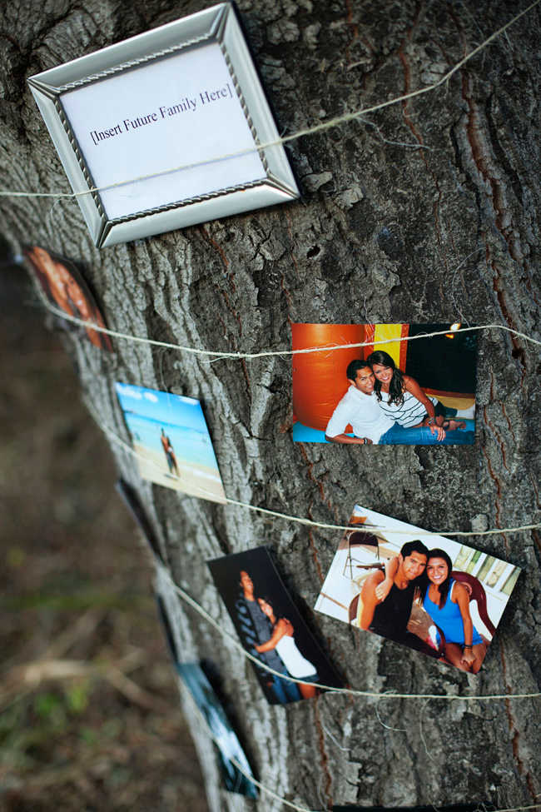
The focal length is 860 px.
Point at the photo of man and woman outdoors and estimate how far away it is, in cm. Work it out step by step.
Position in the image: (418, 590)
Edges: (335, 558), (499, 620)
Size in the image = sqrt((499 - 335)**2 + (620 - 558)**2) = 175 px
Real size ~ 14.9 cm
Distance = focal length * real size / size in the image = 860 * 14.9 / 175 = 73.2 cm
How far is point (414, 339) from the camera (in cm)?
66.5
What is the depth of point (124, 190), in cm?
68.3
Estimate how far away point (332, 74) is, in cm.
63.4
